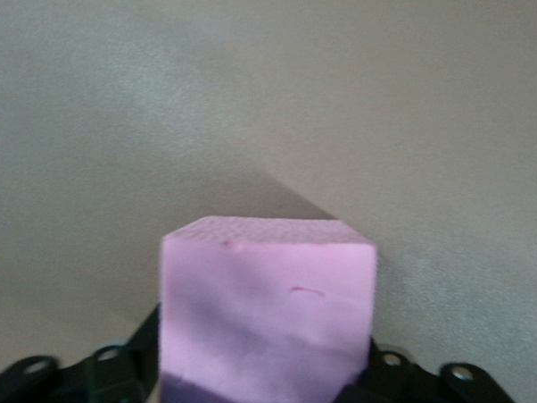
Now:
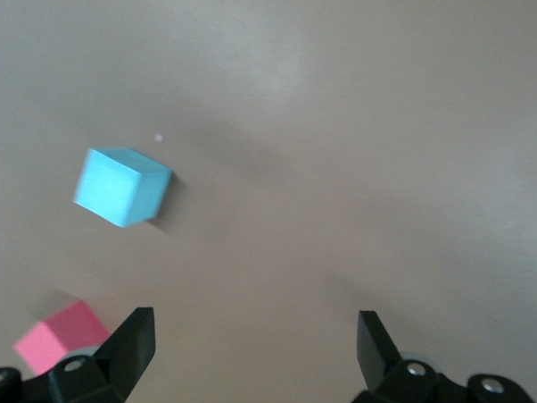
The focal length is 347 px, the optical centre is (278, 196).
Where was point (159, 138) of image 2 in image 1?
out of view
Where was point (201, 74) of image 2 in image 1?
out of view
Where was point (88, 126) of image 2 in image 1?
out of view
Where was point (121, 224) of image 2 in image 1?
out of view
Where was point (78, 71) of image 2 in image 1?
out of view
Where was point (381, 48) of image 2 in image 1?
[338, 155]
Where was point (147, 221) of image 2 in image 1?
out of view
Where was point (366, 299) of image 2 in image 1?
out of view
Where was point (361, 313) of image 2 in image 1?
on the gripper
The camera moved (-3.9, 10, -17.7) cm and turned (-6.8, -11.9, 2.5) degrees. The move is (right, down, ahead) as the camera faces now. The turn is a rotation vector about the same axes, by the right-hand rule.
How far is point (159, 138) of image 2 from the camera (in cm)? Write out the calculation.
Match in image 1: out of view, so can't triangulate
Estimated depth ≈ 38.4 cm
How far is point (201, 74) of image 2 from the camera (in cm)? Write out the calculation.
Match in image 1: out of view, so can't triangulate
Estimated depth ≈ 36.1 cm
